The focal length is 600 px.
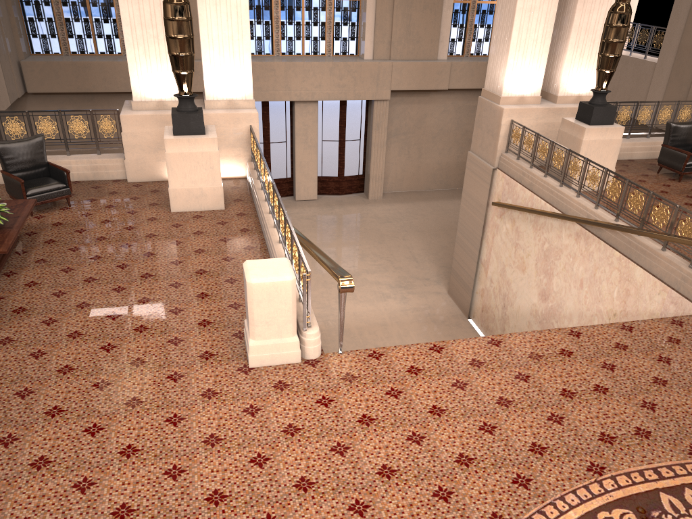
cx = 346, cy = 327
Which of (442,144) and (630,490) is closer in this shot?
(630,490)

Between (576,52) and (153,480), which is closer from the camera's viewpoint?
(153,480)

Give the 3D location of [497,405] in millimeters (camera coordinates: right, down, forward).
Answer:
(1189, 614, 4688)

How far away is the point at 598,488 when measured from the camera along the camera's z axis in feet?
13.1

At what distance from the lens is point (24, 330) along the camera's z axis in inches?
211

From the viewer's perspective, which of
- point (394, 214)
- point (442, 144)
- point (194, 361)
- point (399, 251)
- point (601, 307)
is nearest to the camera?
point (194, 361)

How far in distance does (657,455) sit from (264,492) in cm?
279

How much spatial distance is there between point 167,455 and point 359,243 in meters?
10.9

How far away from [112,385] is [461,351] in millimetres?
2956

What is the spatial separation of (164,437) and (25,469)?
899 millimetres

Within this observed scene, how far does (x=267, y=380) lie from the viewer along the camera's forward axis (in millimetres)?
4873

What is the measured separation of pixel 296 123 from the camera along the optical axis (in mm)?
15704

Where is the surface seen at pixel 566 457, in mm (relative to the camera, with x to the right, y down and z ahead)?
(1564, 921, 4220)

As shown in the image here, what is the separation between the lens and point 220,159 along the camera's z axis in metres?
8.99

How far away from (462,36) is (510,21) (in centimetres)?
769

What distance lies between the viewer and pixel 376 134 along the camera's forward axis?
16221mm

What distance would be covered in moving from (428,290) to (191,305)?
7.49 m

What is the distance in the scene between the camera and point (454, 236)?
15087 mm

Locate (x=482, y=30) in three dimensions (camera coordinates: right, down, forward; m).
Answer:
(3.73, -8.16, 16.31)

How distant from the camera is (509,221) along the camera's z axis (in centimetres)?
982

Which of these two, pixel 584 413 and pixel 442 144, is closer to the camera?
pixel 584 413

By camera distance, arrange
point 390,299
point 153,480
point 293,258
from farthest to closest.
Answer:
point 390,299
point 293,258
point 153,480

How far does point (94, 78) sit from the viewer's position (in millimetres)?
13961
